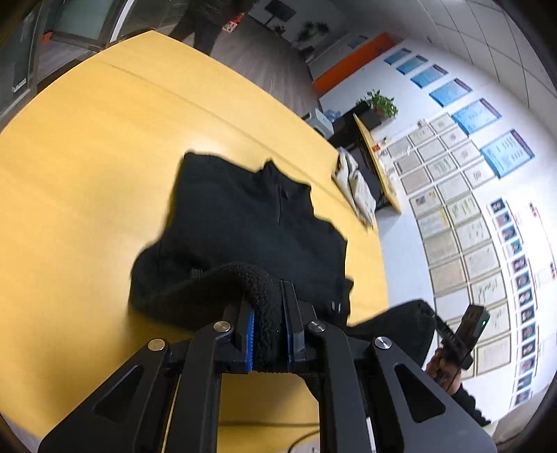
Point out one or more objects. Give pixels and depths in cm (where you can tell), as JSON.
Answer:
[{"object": "yellow table", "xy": [87, 174]}, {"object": "black fleece jacket", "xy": [251, 223], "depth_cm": 42.2}]

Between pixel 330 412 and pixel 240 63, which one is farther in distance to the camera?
pixel 240 63

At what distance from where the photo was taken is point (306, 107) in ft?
10.233

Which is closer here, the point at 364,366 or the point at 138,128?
the point at 364,366

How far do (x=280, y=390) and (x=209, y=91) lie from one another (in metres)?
0.793

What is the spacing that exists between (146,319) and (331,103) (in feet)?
14.189

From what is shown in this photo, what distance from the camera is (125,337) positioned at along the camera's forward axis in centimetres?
22.0

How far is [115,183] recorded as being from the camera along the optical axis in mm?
285

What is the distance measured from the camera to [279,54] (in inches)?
151.60

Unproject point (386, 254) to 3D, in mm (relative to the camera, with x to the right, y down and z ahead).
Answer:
(998, 191, 1664)

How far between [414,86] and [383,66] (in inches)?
47.34

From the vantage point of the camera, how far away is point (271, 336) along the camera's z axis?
0.260 feet

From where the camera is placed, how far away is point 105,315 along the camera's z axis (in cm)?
21.3

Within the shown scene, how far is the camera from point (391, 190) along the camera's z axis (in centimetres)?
170.2

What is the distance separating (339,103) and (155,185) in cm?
394.2

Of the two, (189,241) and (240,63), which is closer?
(189,241)

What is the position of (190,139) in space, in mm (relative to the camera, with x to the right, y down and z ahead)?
(-182, -208, 428)

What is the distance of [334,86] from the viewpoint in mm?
3745
